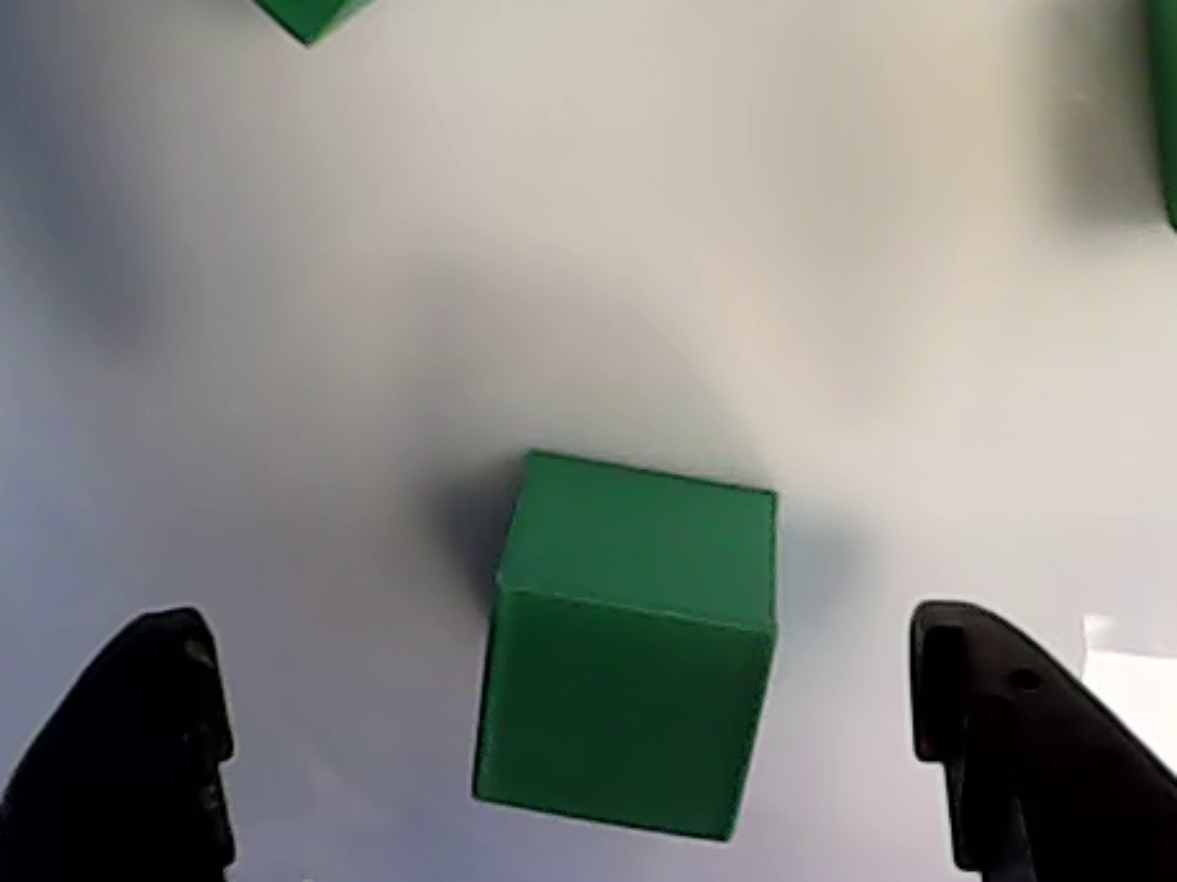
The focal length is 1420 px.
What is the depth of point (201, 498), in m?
0.112
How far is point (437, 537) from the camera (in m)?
0.112
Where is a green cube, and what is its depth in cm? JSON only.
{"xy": [637, 578], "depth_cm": 9.8}
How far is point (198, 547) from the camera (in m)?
0.114
